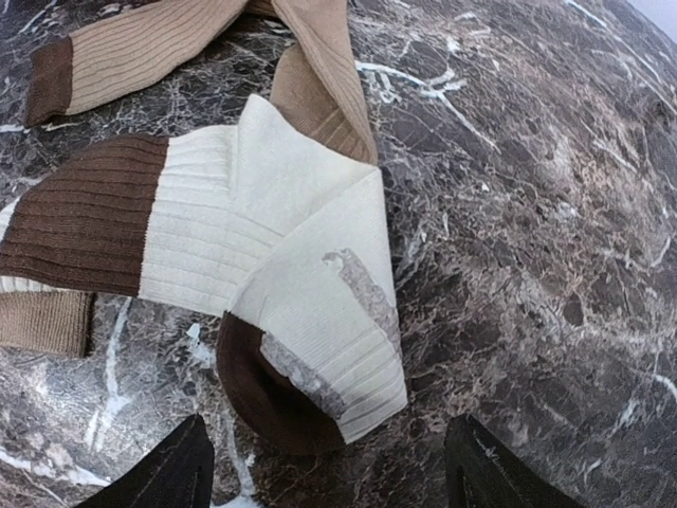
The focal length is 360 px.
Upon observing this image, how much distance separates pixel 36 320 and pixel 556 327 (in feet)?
0.784

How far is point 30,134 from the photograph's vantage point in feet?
0.470

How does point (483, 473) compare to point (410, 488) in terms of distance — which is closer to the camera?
point (483, 473)

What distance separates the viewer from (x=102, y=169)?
128 millimetres

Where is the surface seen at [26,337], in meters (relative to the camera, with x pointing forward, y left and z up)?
(0.116, 0.130, -0.036)

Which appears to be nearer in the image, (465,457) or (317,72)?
(465,457)

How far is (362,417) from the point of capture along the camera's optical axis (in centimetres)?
12.3

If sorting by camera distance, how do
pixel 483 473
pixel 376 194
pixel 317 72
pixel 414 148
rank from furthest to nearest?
pixel 414 148 → pixel 317 72 → pixel 376 194 → pixel 483 473

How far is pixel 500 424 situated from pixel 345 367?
0.081m

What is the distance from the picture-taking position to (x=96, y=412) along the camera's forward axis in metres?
0.117

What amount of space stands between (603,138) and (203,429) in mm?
279

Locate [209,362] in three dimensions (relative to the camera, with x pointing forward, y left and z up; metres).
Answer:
(0.130, 0.045, -0.041)

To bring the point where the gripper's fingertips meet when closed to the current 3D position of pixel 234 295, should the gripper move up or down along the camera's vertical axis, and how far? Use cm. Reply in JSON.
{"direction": "up", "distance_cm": 3.8}

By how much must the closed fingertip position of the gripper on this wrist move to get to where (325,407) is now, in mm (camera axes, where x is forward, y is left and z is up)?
(26, 1, -2)

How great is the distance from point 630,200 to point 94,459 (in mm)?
328

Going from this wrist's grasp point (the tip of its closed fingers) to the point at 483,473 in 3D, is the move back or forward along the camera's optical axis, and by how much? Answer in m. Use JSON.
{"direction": "back", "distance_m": 0.023}

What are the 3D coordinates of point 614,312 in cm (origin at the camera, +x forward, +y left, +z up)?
(15.8, -16.0, -3.2)

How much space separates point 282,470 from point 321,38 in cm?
19.6

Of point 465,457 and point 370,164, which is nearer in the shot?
point 465,457

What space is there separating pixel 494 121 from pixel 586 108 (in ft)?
0.316

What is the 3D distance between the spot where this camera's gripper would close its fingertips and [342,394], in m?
0.028

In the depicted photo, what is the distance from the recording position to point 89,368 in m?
0.121

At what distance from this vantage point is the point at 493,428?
0.444ft

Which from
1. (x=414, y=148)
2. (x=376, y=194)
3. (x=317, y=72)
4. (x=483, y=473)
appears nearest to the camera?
(x=483, y=473)

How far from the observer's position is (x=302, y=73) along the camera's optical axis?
157 mm

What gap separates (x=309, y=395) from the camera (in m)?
0.119

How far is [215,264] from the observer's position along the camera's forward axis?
133 mm
